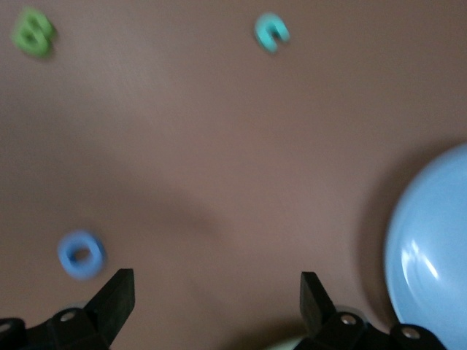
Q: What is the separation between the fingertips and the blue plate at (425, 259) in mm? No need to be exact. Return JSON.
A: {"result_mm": 199}
